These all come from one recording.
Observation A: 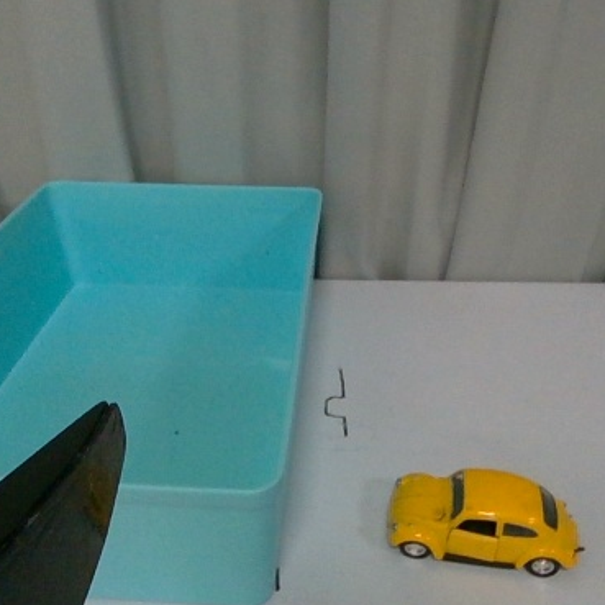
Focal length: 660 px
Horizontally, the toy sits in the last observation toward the right.
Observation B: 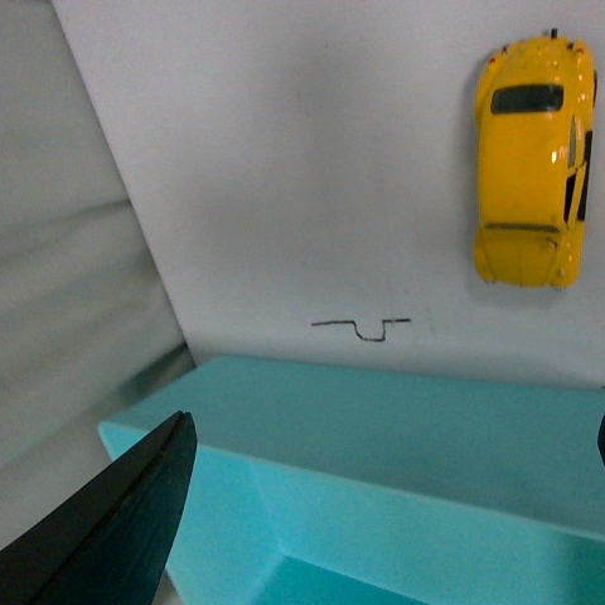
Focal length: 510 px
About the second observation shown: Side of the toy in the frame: right.
